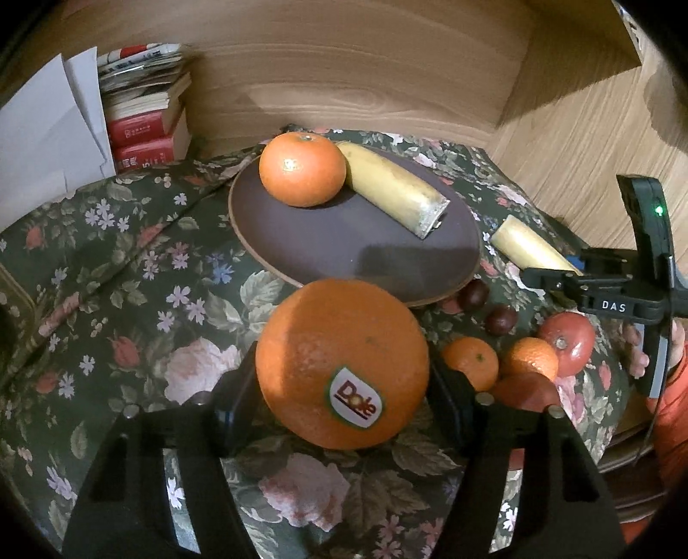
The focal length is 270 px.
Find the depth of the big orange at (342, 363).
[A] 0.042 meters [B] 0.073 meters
[B] 0.073 meters
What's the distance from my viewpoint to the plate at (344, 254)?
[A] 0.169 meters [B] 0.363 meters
[A] 0.169 meters
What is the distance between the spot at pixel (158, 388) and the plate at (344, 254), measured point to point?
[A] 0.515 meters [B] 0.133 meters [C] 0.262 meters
[B] 0.133 meters
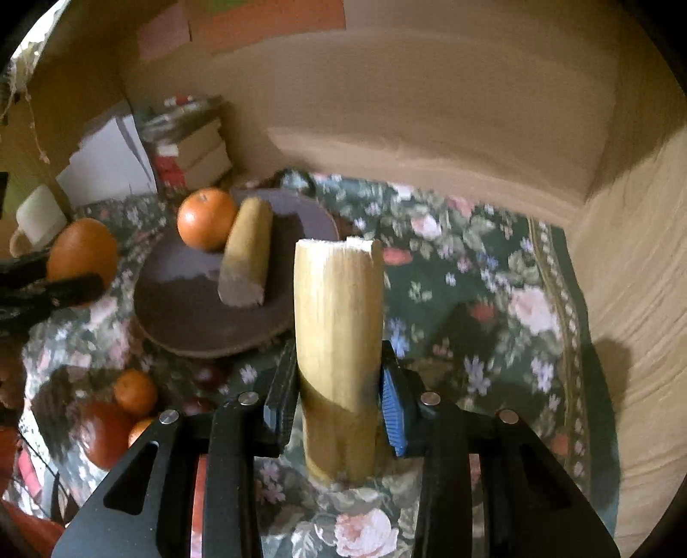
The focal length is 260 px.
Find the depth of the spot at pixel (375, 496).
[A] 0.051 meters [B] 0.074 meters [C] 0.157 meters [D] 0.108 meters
[D] 0.108 meters
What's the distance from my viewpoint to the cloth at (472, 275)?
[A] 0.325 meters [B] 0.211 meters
[B] 0.211 meters
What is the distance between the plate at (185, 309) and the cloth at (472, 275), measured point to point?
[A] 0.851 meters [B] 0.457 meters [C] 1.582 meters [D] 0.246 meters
[D] 0.246 meters
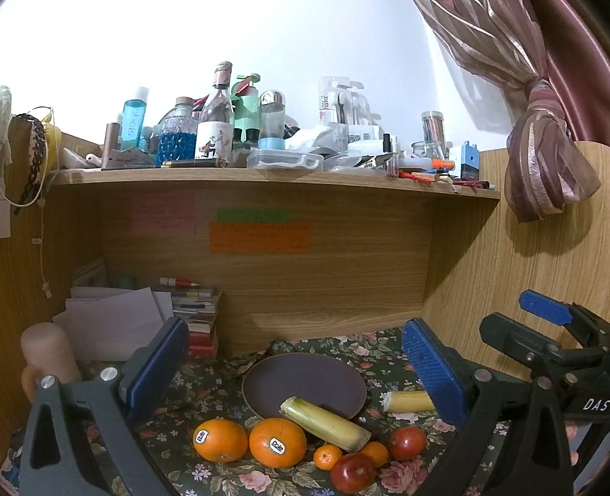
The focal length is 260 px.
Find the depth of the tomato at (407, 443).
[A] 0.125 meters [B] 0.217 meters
[B] 0.217 meters
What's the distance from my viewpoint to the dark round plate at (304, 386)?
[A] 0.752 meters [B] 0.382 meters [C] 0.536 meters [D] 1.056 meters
[B] 0.382 meters
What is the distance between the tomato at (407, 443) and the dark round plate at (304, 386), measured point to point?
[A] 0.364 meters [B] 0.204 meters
[B] 0.204 meters
